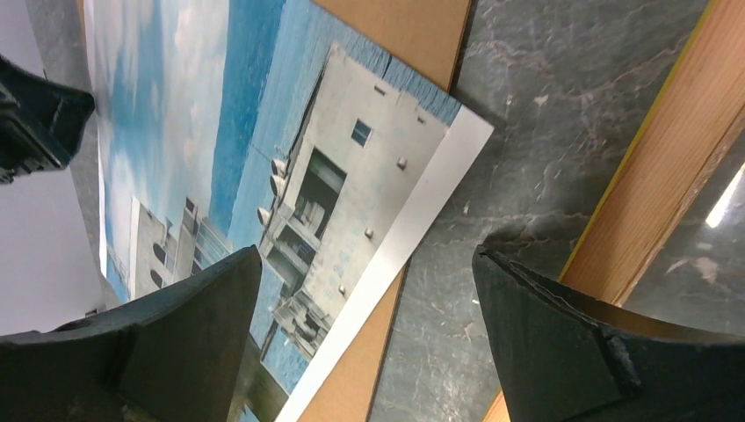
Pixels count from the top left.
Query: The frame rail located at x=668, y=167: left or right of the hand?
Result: right
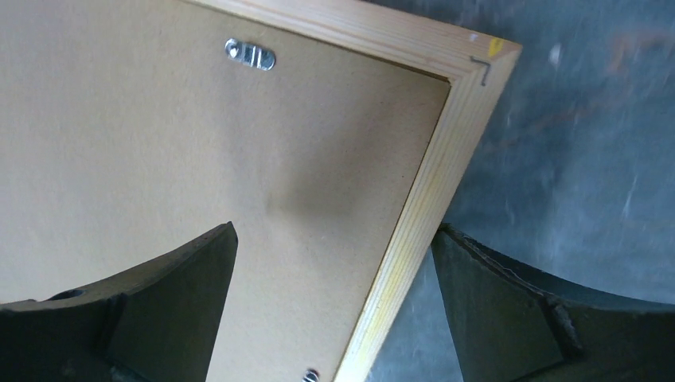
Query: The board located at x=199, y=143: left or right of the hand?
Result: left
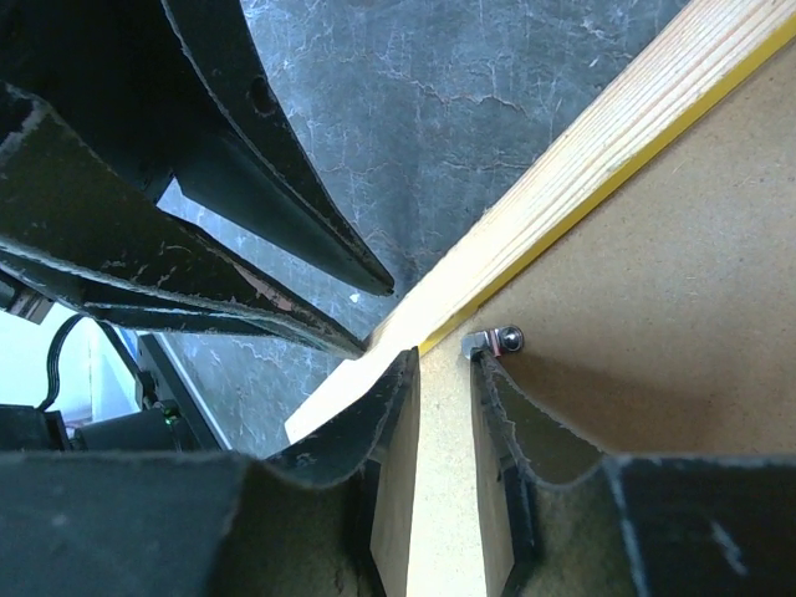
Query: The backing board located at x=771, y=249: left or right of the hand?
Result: right
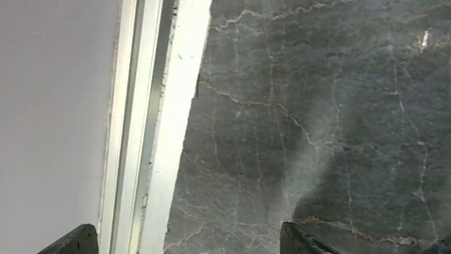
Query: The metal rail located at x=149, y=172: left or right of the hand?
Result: left
